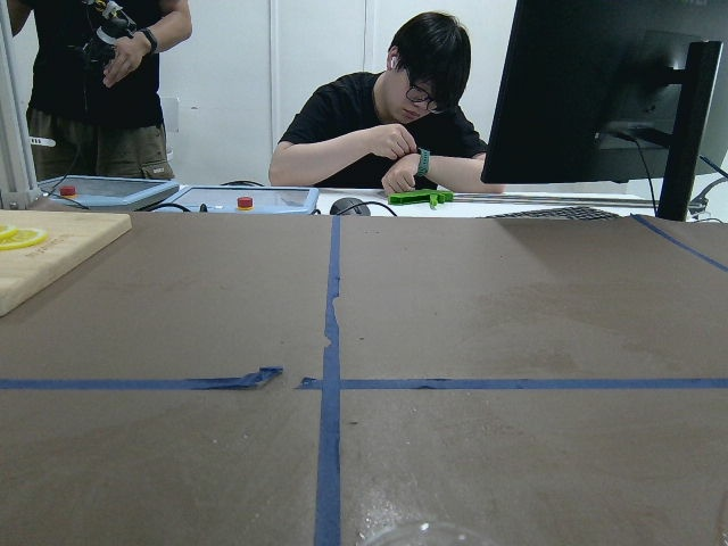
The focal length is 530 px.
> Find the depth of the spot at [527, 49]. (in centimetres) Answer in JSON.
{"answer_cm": 67.0}
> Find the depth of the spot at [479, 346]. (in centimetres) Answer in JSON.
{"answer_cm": 36.4}
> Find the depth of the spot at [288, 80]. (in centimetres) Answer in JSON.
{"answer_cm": 241.0}
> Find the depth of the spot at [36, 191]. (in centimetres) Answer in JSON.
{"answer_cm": 64.0}
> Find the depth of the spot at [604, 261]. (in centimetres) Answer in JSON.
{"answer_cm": 54.7}
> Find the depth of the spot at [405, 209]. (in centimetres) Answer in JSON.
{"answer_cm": 116.3}
